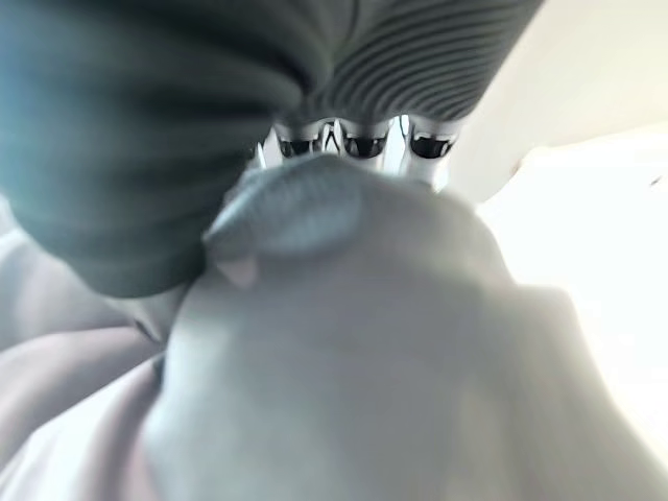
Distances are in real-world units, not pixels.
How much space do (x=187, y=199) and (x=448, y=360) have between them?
0.253ft

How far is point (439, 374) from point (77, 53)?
97 millimetres

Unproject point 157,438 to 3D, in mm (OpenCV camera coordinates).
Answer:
(-39, 42, 81)

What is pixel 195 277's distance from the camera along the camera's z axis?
0.095 metres

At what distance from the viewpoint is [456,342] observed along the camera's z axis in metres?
0.093

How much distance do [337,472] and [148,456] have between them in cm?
4.5

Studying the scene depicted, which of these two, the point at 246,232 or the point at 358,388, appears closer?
the point at 358,388

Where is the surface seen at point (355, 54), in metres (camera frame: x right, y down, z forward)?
(0.008, -0.045, 0.070)

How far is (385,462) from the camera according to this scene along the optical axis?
75 mm

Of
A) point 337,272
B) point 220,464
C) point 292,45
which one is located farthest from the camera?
point 337,272

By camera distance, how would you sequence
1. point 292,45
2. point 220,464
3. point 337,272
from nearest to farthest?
point 292,45 < point 220,464 < point 337,272

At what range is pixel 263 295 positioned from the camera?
3.82 inches

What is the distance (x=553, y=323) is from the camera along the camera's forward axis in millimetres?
102

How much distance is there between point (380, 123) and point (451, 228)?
0.136ft

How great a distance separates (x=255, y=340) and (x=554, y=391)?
8.5 cm

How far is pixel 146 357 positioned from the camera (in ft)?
0.452

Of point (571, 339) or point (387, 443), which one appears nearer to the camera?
point (387, 443)

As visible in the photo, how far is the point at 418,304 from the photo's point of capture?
0.097 meters

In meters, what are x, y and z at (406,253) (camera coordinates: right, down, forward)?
(0.028, -0.004, 0.105)

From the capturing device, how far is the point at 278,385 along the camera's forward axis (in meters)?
0.083

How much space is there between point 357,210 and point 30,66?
0.083 m

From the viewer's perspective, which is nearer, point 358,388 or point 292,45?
point 292,45

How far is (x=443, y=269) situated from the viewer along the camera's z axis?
0.104 metres
